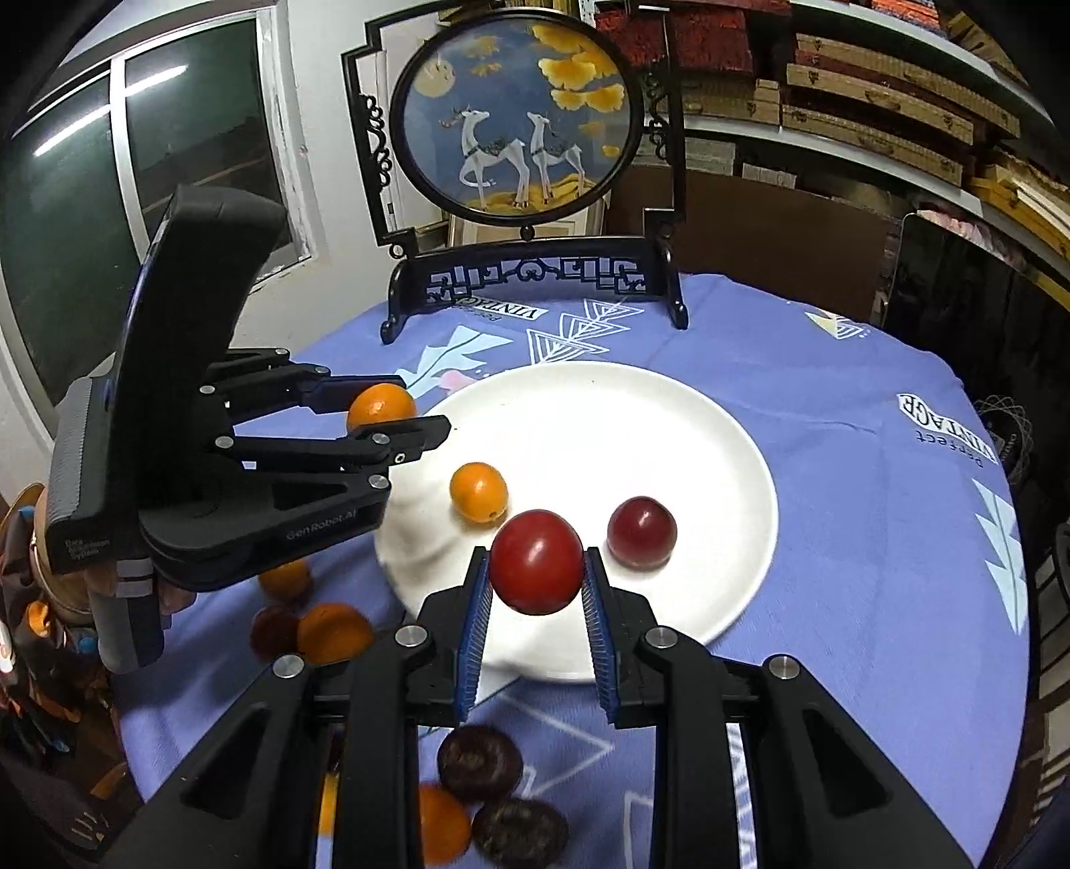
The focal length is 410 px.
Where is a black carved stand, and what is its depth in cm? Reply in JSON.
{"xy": [512, 121], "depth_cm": 36.5}
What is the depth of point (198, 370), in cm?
7.0
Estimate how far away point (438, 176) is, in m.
0.416
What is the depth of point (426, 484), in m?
0.283
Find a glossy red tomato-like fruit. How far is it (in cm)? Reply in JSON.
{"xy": [536, 560], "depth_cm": 10.5}
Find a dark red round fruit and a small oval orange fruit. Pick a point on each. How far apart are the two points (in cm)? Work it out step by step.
Dark red round fruit: at (640, 532), depth ≈ 21.1 cm
Small oval orange fruit: at (479, 492), depth ≈ 24.1 cm
Difference across the image ≈ 9.1 cm
Depth difference = 24.1 - 21.1 = 3.0 cm
Straight-line distance = √(difference across the image² + depth difference²) = √(9.1² + 3.0²) = 9.6 cm
